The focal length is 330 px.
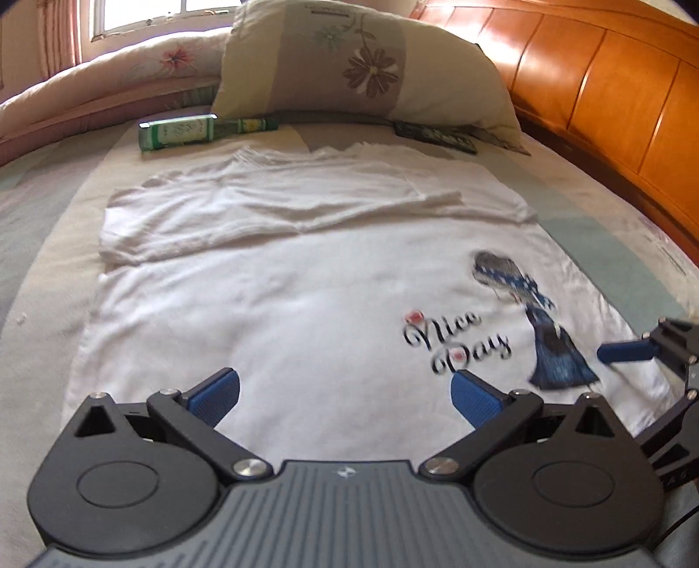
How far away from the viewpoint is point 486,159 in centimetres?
52.7

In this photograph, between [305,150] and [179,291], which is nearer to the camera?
[179,291]

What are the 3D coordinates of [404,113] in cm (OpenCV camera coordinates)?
(11.6, -35.9, 56.9)

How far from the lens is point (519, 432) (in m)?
0.069

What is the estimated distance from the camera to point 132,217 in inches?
11.17

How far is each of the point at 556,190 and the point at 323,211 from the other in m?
0.445

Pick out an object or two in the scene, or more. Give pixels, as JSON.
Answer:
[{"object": "wooden headboard", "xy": [611, 92]}]

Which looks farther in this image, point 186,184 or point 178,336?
point 186,184

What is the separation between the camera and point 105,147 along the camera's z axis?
456 mm

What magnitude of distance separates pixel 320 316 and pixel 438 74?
1.935 feet

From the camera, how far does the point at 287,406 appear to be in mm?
173

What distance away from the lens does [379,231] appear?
0.301 meters

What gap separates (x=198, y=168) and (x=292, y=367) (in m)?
0.328

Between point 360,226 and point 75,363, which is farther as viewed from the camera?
point 360,226

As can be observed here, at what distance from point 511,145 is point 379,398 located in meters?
0.691

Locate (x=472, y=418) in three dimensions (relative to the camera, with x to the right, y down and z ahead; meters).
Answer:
(0.050, 0.049, 0.116)

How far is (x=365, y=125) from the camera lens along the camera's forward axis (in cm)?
57.2

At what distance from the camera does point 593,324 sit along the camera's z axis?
244mm
